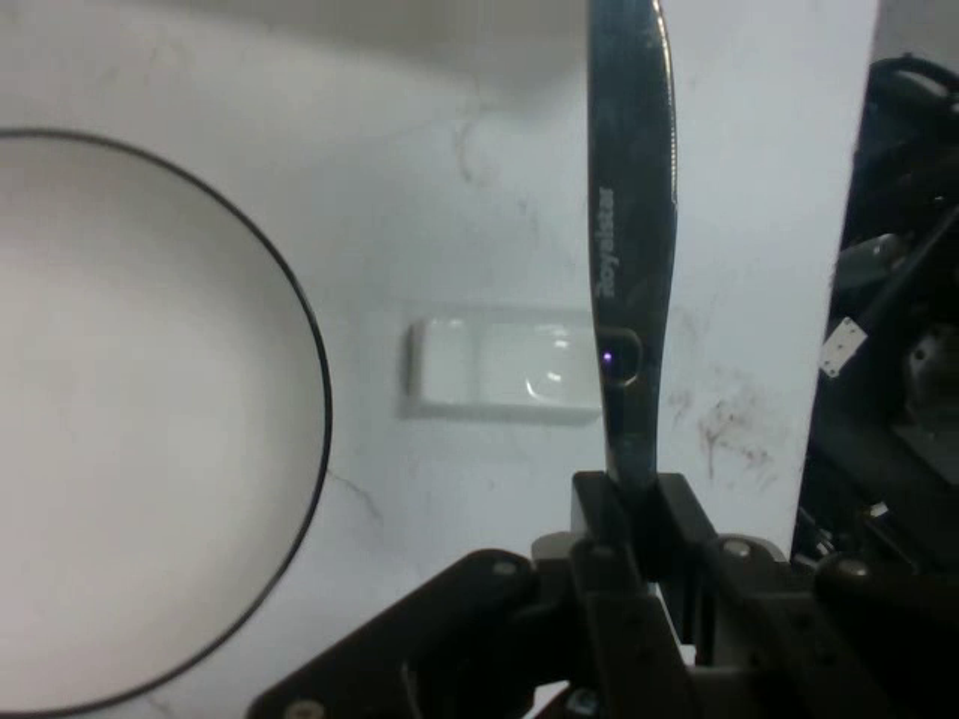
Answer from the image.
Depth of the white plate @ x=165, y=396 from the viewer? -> 30 cm.
